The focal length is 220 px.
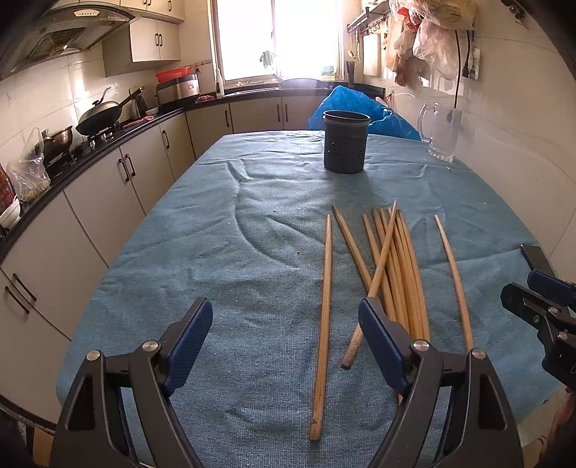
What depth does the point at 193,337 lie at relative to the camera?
8.6 centimetres

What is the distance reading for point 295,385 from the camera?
0.128 metres

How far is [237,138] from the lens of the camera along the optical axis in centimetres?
56.4

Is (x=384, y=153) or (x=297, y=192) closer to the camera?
(x=297, y=192)

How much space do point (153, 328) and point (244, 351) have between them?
3.43 inches

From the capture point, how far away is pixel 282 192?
1.059ft

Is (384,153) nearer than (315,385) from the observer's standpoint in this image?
No

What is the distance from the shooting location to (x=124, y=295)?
18.4 centimetres

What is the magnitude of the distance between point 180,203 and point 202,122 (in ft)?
4.663

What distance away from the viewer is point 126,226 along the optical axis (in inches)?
34.83

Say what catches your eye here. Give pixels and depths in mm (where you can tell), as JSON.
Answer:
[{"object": "long tan wooden chopsticks", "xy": [392, 274], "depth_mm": 190}, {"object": "blue-cloth-covered bench", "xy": [230, 252], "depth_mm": 232}, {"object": "clear glass mug", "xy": [441, 133]}, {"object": "dark grey cylindrical utensil holder", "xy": [345, 142], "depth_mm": 327}]

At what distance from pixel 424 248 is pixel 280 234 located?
0.562ft

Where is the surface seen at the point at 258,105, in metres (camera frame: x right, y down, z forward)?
(-0.187, -0.929, 1.302)

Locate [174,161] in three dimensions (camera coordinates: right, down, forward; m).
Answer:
(-0.755, -0.538, 1.288)

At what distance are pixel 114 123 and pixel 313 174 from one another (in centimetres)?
126.7

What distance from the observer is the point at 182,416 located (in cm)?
10.6

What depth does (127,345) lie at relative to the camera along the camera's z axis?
145 millimetres

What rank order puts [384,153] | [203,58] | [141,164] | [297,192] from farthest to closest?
1. [203,58]
2. [141,164]
3. [384,153]
4. [297,192]
